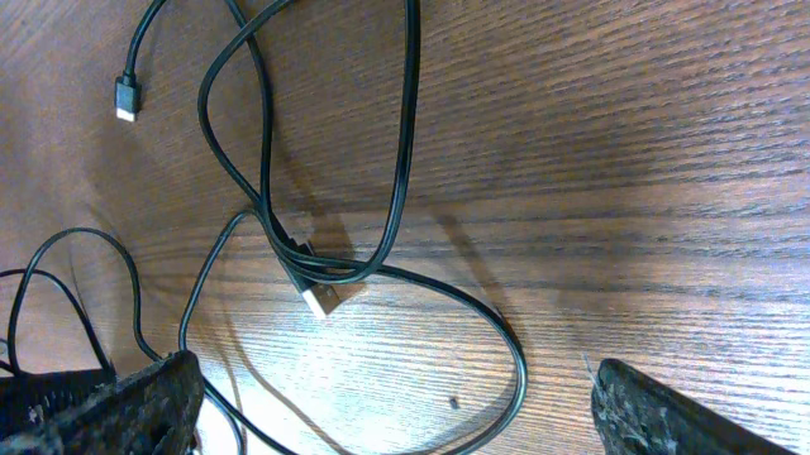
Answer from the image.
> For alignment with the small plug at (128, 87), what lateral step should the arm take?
13cm left
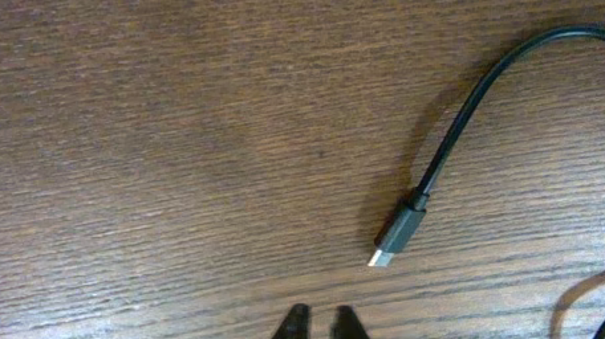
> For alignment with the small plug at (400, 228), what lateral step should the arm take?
2cm right
